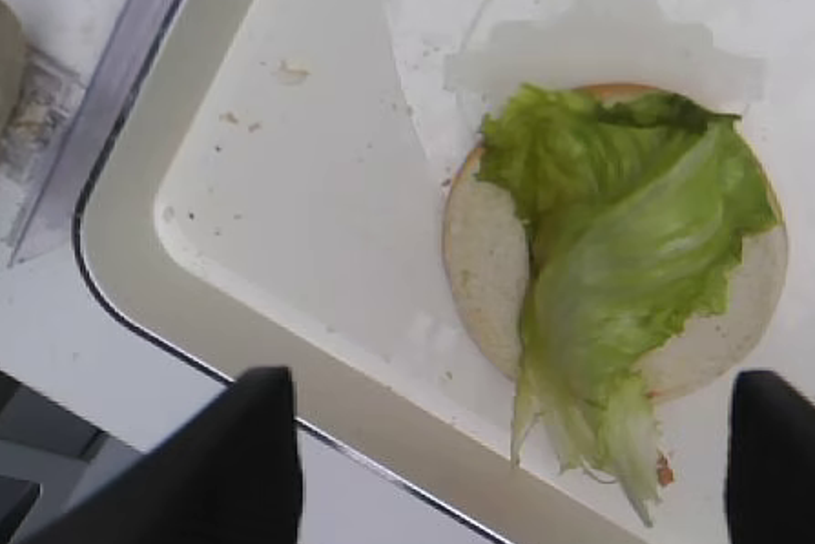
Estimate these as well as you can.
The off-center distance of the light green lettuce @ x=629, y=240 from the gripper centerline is 2.8 centimetres to the right.
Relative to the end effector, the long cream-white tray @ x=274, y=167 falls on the left.
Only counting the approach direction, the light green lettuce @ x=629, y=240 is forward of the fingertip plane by 9.5 centimetres.
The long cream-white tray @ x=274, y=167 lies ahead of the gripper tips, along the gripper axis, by 14.4 centimetres.
